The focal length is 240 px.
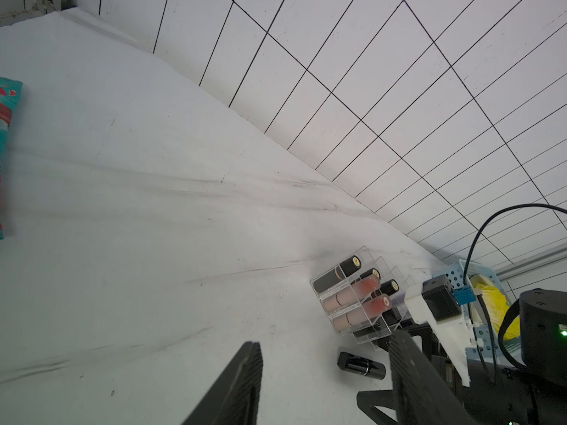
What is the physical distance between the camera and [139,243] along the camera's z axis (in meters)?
0.254

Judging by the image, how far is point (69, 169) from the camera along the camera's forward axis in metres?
0.254

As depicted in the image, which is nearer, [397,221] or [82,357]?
[82,357]

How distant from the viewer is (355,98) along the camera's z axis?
1.410 ft

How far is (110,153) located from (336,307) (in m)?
0.320

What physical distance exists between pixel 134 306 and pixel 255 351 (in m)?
0.184

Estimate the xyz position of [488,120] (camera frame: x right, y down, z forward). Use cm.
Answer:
(39.6, -16.7, 41.7)

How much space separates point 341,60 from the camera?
39.4 cm

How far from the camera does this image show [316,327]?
318mm

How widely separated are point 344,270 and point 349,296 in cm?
3.2

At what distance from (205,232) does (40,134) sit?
16.9 cm

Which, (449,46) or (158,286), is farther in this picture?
(449,46)

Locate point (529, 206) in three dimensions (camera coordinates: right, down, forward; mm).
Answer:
(616, -14, 527)

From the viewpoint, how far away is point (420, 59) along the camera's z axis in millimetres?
372

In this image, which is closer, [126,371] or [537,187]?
[126,371]

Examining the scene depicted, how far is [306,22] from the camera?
367mm

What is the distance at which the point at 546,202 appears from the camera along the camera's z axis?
516 millimetres
